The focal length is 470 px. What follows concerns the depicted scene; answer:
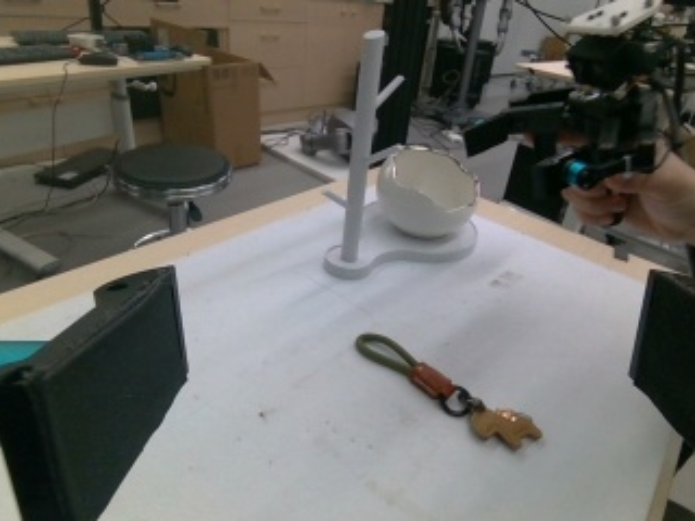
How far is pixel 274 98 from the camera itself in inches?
123.02

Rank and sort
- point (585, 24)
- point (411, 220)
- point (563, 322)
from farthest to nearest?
point (411, 220) → point (563, 322) → point (585, 24)

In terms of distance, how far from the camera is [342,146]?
106.93 inches

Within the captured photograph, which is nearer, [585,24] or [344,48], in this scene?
[585,24]

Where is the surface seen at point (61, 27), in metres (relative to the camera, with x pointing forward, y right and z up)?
(2.144, -1.286, 1.052)

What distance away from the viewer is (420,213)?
58.3cm

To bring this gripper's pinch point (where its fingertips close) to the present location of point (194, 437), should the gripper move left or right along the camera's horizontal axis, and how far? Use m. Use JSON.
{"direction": "left", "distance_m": 0.128}

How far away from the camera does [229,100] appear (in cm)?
227.6

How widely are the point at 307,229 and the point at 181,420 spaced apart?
34.0 cm

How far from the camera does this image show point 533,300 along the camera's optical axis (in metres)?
0.550

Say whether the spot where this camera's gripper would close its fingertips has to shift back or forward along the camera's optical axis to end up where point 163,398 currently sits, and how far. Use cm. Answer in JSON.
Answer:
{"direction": "back", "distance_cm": 3.3}

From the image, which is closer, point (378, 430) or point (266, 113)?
point (378, 430)

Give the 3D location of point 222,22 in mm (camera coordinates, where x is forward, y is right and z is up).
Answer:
(2672, -705, 1344)

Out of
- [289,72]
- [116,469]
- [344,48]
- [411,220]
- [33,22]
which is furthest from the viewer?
[344,48]

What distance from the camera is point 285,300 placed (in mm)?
509

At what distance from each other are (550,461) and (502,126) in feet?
0.874

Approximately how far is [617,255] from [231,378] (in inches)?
22.76

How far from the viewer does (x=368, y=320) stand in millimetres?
494

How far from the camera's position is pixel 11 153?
1796 mm

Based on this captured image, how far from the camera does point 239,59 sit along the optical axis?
91.43 inches

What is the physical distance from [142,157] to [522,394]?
48.76 inches

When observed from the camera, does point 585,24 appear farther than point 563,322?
No

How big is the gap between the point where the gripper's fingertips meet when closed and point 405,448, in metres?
0.286

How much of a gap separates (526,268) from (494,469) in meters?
0.329

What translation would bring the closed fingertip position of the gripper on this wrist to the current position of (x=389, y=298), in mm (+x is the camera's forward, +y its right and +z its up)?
(417, 35, -35)

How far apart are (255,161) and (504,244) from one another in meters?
2.065

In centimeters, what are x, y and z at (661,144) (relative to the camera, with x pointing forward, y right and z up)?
(33.3, 22.8, 8.4)
